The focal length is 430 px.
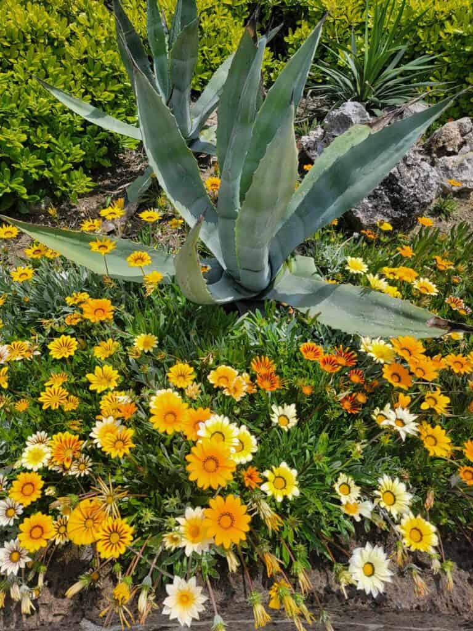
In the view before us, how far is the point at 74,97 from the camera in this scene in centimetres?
273

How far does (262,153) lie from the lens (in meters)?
1.61

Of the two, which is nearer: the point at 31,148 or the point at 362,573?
the point at 362,573

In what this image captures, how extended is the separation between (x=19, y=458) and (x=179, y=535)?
0.62 metres

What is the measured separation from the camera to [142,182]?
2.65 meters

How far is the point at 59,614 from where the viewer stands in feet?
4.02

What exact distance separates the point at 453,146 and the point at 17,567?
3.57 meters

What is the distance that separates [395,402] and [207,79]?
3.43 metres

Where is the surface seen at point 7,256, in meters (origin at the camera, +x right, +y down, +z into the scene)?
(-1.34, -0.34, 2.48)

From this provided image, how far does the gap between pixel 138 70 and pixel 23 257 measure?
157cm

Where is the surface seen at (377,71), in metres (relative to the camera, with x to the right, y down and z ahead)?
(1.25, -2.16, 3.76)

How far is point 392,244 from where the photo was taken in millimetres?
2465

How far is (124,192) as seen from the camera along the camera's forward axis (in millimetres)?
3117

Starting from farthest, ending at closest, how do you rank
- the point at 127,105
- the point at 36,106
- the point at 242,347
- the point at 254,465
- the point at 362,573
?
the point at 127,105 > the point at 36,106 > the point at 242,347 > the point at 254,465 > the point at 362,573

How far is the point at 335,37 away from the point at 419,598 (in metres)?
4.73

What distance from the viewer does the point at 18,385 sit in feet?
5.19

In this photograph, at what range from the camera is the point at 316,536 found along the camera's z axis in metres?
1.31

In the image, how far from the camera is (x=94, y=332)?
5.19 ft

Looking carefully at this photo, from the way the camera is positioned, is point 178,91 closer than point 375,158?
No

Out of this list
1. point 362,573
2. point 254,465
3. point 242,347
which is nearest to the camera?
point 362,573

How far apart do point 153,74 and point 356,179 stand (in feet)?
6.52

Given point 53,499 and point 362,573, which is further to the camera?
point 53,499

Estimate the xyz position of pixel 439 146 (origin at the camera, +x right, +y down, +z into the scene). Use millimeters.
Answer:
(1548, -1289, 3246)
